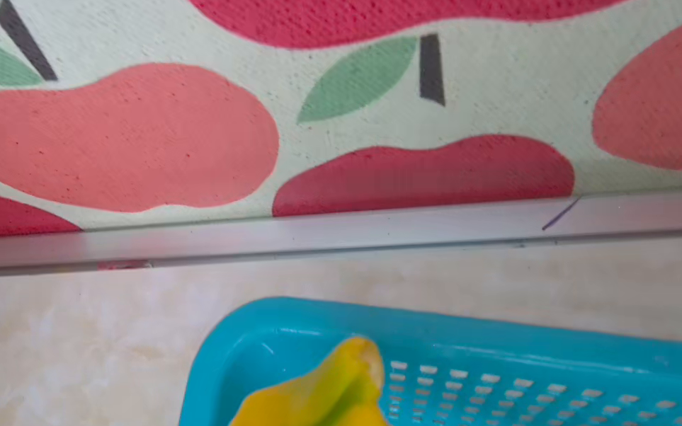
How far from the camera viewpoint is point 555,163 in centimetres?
28.9

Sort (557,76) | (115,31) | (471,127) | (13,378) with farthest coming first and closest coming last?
(13,378) → (471,127) → (557,76) → (115,31)

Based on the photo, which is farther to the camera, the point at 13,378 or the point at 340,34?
the point at 13,378

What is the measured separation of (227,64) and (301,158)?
3.05 inches

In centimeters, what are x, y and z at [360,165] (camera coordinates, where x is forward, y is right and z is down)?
(28.3, 0.9, -2.6)

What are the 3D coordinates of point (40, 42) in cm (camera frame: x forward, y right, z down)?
(18.4, -12.8, -6.8)

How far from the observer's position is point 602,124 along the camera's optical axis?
0.862 ft

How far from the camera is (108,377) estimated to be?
0.911ft

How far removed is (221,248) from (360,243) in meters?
0.092

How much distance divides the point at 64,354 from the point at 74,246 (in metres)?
0.074

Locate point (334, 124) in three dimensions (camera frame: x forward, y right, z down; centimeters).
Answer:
(25.0, -0.5, -4.3)

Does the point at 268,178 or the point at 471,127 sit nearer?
the point at 471,127

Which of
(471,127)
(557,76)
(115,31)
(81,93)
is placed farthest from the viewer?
(471,127)

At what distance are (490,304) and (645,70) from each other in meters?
0.126

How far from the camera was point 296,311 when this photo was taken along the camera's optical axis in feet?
0.587

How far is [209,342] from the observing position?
177 mm

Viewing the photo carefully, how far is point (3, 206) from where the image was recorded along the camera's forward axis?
0.982 feet

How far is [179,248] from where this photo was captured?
0.312m

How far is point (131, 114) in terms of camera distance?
0.231 m

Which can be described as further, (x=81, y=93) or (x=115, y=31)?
(x=81, y=93)

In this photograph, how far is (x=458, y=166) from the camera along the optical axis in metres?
0.287

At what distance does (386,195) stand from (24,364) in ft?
0.852

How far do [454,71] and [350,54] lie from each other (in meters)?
0.048
